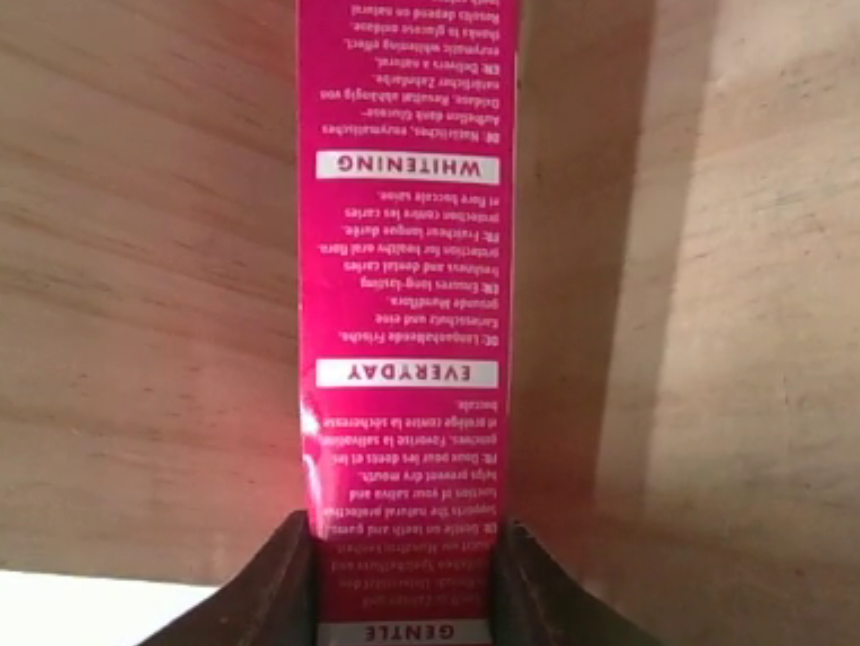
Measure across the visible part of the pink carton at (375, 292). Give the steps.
Actual size ≈ 2.9 cm
Edges: (301, 292), (509, 292)
Size in the image = 509 − 301 = 208 px
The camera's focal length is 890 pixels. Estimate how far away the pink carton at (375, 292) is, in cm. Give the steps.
Distance from the camera = focal length × actual size / size in the image = 890 × 2.9 / 208 = 12.4 cm
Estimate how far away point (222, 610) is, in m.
0.10
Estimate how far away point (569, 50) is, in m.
0.17
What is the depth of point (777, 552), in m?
0.12
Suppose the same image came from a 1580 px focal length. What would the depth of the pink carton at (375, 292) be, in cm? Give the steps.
Distance from the camera = focal length × actual size / size in the image = 1580 × 2.9 / 208 = 22.0 cm
